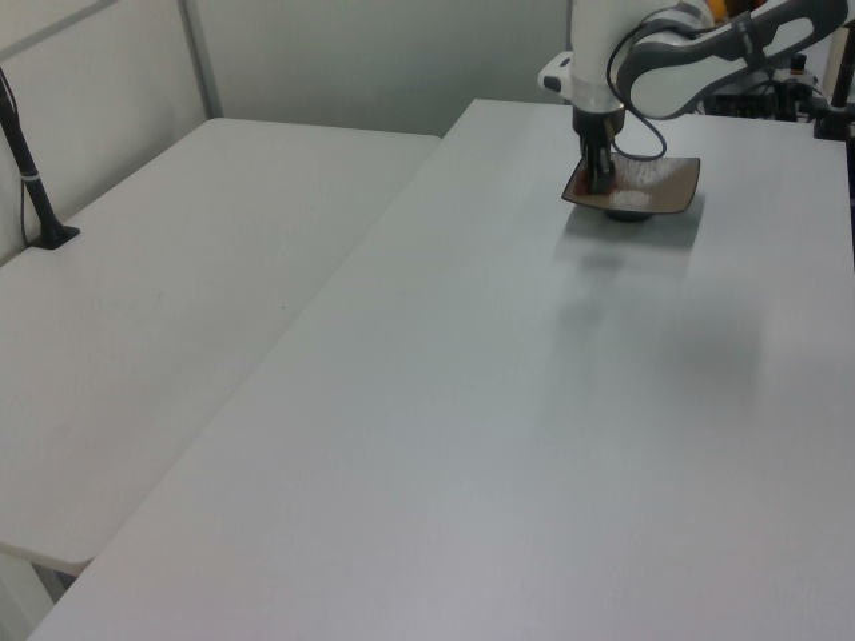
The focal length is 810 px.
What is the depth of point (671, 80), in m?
0.96
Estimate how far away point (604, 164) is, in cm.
118.9
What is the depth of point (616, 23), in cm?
102.0
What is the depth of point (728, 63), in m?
0.93
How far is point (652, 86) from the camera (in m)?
0.97
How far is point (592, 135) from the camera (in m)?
1.17
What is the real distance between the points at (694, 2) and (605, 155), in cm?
24.3
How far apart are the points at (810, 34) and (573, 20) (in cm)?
29.1
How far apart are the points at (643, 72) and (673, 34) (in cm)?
6.4
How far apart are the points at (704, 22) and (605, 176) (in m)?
0.27
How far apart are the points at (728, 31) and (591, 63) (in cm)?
19.8
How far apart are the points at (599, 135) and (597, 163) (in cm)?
7.3
